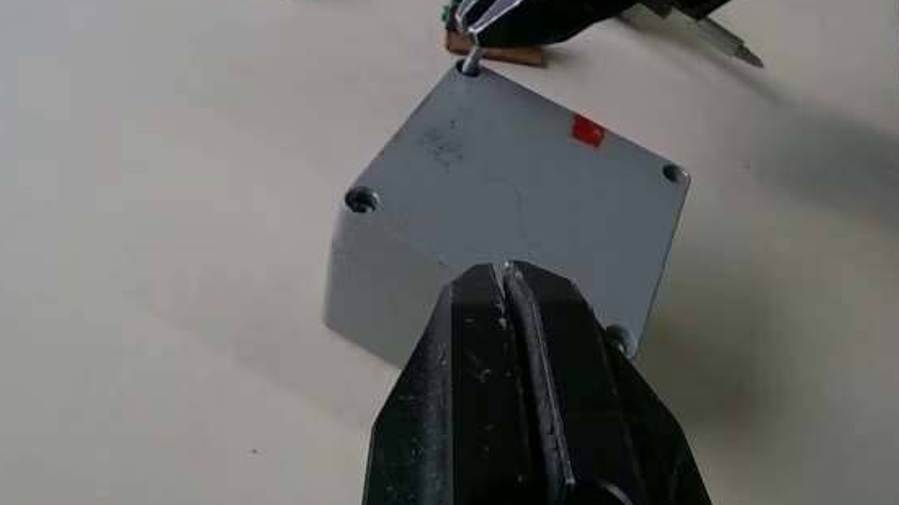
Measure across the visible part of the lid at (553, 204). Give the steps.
Physical span ≈ 7.8 cm
Edge pixels: (382, 152), (671, 240)
Apparent span = √((671 − 382)² + (240 − 152)²) = 302 px
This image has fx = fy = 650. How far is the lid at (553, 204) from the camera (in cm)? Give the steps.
Distance = focal length × physical span ÷ apparent span = 650 × 7.8 ÷ 302 = 16.8 cm
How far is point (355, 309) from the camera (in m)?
0.177
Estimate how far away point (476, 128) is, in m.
0.174
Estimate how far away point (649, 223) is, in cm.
16.8
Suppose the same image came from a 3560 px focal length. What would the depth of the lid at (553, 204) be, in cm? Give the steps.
Distance = focal length × physical span ÷ apparent span = 3560 × 7.8 ÷ 302 = 91.9 cm
